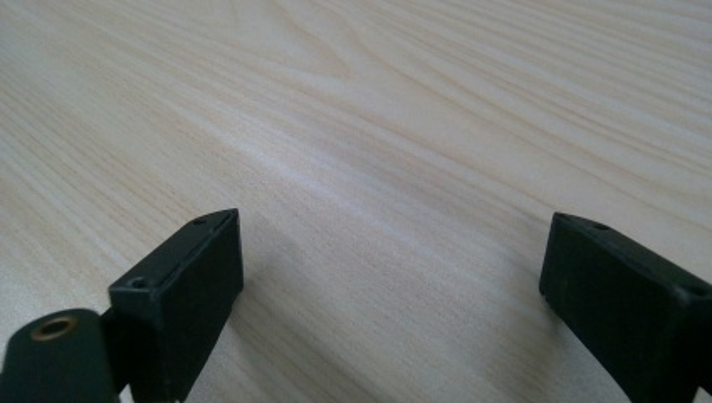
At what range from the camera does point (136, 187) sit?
0.118 m

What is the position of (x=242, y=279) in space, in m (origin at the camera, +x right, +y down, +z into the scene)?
(-0.031, 0.022, 0.100)

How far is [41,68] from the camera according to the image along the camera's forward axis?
14.5 centimetres

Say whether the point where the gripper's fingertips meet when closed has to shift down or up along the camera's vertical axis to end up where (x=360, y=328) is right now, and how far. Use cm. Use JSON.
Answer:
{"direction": "down", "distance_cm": 2.7}

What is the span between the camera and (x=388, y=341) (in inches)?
3.74

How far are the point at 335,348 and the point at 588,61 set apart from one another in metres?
0.145

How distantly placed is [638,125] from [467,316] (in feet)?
0.317

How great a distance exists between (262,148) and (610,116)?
0.124 m

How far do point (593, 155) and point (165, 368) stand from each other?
135 mm

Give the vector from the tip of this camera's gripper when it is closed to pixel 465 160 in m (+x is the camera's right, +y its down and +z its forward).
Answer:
(0.028, -0.020, 0.010)

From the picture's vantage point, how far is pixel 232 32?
154 mm

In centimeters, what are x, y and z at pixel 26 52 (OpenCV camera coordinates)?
(-13.5, -6.1, 14.9)

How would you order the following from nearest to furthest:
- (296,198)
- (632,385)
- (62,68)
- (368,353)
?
(632,385)
(368,353)
(296,198)
(62,68)

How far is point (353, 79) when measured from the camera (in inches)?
5.53

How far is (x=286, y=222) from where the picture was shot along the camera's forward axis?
0.112 metres

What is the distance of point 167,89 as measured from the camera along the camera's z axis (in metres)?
0.139

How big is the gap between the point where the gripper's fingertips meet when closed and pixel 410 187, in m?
0.015

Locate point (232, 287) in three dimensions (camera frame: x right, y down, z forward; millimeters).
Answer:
(-29, 21, 87)

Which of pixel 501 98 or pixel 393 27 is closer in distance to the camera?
pixel 501 98

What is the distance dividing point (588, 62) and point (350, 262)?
125 mm

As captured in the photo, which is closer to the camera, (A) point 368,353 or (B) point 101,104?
(A) point 368,353

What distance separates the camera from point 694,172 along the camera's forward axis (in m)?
0.119

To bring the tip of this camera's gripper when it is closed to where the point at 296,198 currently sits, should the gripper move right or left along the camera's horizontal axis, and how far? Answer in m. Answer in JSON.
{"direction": "left", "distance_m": 0.027}

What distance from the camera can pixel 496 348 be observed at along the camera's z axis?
94mm

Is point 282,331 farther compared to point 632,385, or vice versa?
point 282,331

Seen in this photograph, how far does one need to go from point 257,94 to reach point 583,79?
12.5 cm

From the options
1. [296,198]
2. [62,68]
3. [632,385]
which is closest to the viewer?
[632,385]
